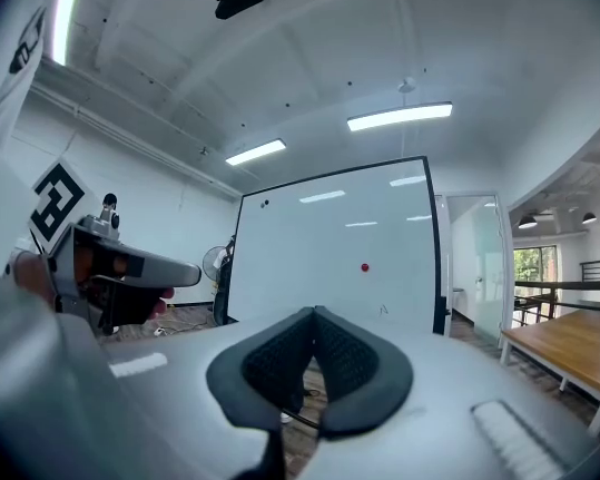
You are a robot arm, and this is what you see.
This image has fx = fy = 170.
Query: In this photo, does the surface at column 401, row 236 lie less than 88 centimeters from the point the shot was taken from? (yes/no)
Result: Yes.
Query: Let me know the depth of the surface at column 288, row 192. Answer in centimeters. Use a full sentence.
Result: The estimated depth of the surface at column 288, row 192 from the camera is 91 centimeters.
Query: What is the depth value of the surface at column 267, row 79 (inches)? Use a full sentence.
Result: The surface at column 267, row 79 sits 67 inches from the camera.
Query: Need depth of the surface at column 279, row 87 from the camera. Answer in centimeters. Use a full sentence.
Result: The depth of the surface at column 279, row 87 is 182 centimeters.
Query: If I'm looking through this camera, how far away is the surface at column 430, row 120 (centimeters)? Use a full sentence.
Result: Along the camera's viewing axis, the surface at column 430, row 120 is 166 centimeters out.
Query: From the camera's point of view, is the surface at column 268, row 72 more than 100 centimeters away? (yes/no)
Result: Yes.
